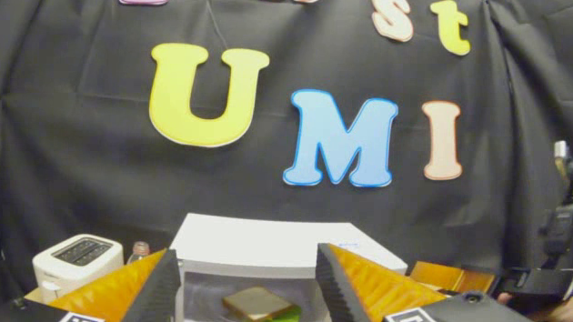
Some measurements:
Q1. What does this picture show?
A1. A gripper with two orange-and-black fingers faces an open-fronted white box with a small brown and green object in it, in front of a dark backdrop decorated with colourful cut-out letters.

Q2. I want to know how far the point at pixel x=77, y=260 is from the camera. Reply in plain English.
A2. The point at pixel x=77, y=260 is at a depth of 46 cm.

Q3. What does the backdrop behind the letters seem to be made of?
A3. It seems to be made of dark, wrinkled fabric.

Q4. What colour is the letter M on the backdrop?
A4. Light blue

